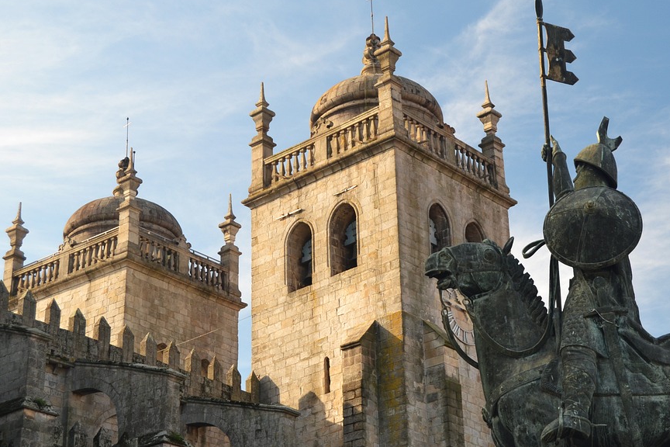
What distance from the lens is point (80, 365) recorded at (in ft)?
99.4

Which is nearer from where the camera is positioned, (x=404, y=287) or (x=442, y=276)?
(x=442, y=276)

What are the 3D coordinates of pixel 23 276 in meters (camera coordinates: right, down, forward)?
(-10.78, 1.84, 41.71)

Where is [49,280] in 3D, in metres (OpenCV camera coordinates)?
(-9.77, 1.95, 41.14)

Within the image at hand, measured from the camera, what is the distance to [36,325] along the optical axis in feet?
101

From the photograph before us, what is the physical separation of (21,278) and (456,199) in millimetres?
15629

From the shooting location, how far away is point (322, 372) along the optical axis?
34.2m

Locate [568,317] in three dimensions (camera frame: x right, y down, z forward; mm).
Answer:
(2128, 858, 10755)

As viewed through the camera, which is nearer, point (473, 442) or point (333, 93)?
point (473, 442)

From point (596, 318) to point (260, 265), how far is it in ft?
89.9

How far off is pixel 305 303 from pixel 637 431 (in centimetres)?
2581

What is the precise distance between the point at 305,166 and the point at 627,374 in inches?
1093

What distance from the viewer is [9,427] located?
24.9 m

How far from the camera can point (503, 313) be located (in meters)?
11.1

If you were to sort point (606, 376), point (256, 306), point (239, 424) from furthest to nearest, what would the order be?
point (256, 306) → point (239, 424) → point (606, 376)

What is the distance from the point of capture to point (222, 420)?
1234 inches

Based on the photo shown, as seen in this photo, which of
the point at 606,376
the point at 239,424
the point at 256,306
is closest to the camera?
the point at 606,376

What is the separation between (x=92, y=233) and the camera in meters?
43.1

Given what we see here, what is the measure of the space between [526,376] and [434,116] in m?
29.0

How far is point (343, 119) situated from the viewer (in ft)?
128

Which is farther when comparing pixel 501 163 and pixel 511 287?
pixel 501 163

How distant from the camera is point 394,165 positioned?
34873 millimetres

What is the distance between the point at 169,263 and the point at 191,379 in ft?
23.2
